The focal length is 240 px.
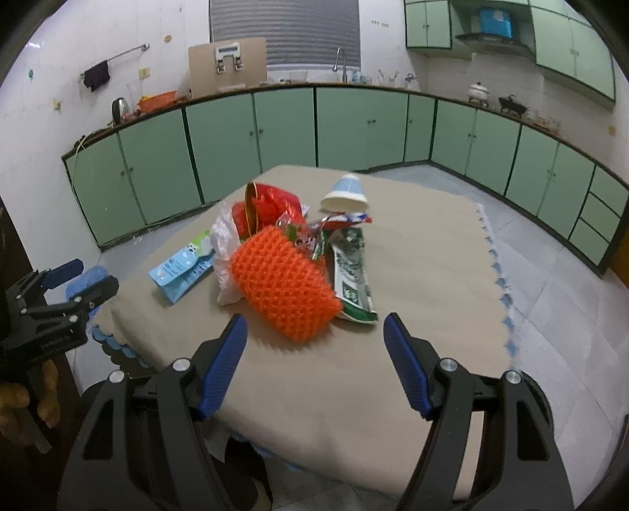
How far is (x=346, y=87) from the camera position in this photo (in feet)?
4.638

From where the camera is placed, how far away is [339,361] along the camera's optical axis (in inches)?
8.58

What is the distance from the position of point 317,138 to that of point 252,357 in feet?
5.456

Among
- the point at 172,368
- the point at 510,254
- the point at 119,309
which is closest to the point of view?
the point at 172,368

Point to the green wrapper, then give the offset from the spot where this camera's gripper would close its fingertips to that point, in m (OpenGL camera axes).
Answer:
[352, 271], offset (0.040, 0.020, -0.146)

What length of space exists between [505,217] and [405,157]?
3.616ft

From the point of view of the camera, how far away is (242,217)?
339 mm

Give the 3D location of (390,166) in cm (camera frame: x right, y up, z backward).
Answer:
(68.1, 84.2, -203.9)

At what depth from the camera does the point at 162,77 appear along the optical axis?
113.3cm

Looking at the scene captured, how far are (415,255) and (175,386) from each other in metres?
0.337

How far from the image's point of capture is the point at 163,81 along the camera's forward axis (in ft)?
3.809

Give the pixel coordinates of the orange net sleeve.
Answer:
(283,279)

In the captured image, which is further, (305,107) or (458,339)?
(305,107)

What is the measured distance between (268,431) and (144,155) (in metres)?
1.555

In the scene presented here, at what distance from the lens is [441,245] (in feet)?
1.150

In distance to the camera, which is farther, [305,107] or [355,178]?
[305,107]

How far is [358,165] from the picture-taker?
6.122 feet

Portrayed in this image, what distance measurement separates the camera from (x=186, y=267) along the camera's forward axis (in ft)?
0.941

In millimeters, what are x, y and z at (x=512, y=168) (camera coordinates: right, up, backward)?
(1636, 737, -1401)
